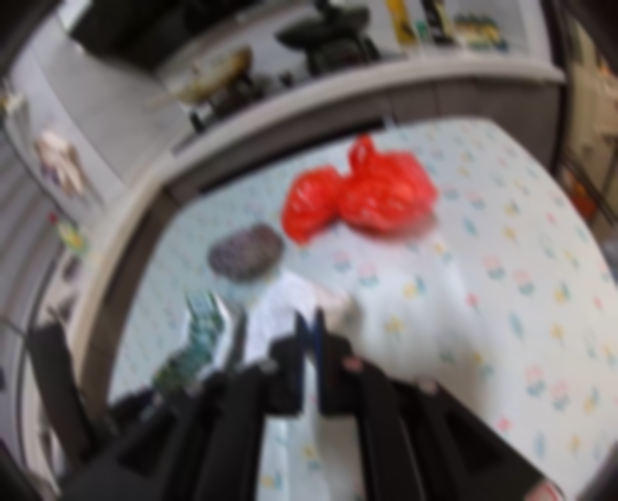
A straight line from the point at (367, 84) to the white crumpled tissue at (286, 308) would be 507 millimeters long.
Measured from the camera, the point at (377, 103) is 455 millimeters away.
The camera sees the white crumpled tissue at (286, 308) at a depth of 143 millimeters.
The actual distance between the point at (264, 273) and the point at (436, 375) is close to 190 millimeters.
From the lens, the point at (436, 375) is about 132 millimeters away.
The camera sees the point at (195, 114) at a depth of 648 millimeters.
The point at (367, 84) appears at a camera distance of 407 millimeters.
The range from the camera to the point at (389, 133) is 320 millimeters.
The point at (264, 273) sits 252 millimeters from the camera.
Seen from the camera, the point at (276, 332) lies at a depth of 150 millimeters.
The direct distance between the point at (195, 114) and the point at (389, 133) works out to 688 millimeters.
